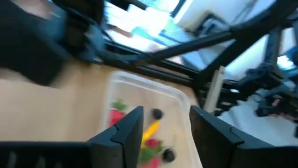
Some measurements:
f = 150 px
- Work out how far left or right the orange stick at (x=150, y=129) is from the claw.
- left 1.1 centimeters
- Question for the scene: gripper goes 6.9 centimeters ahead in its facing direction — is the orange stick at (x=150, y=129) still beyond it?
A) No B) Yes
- B
